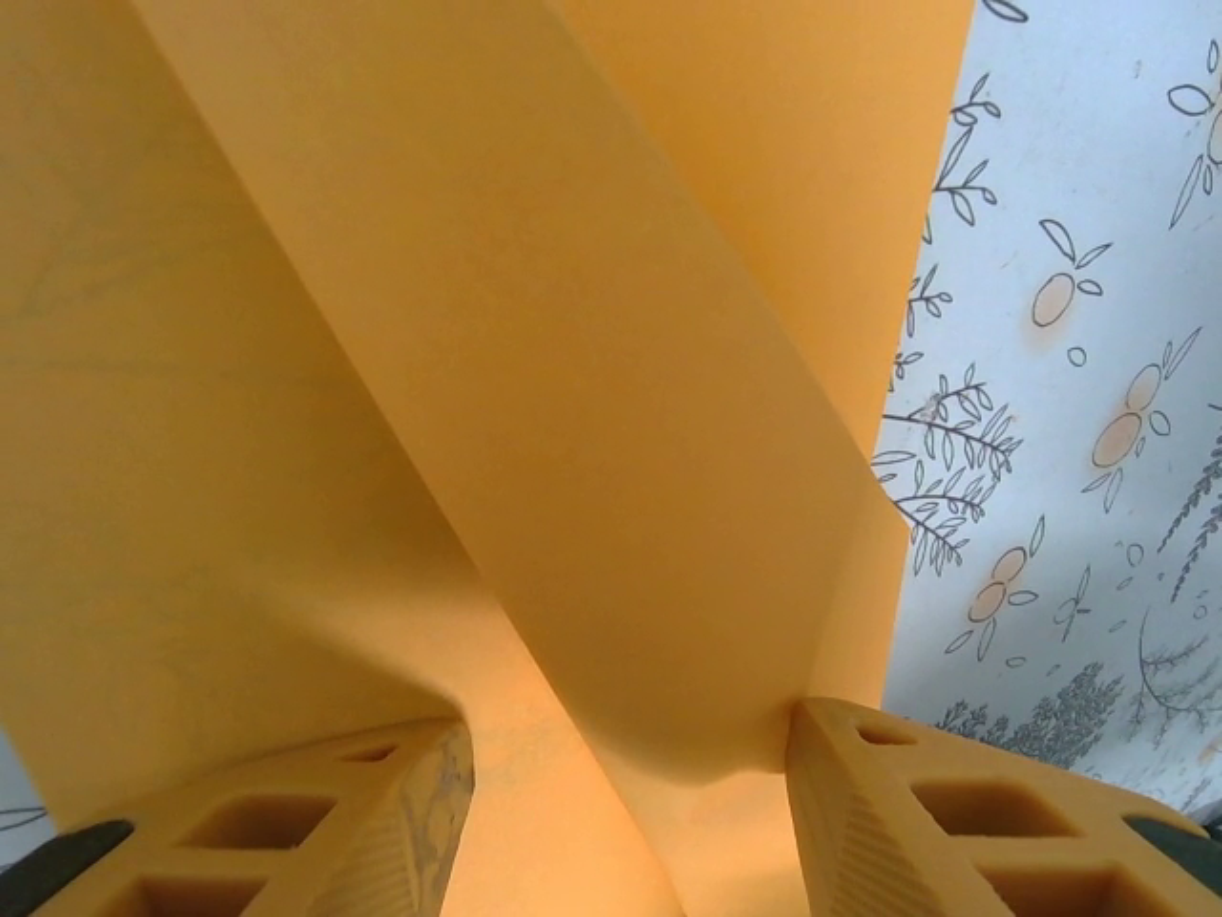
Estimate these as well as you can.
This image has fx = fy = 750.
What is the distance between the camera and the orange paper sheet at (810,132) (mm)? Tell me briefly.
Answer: 76 millimeters or so.
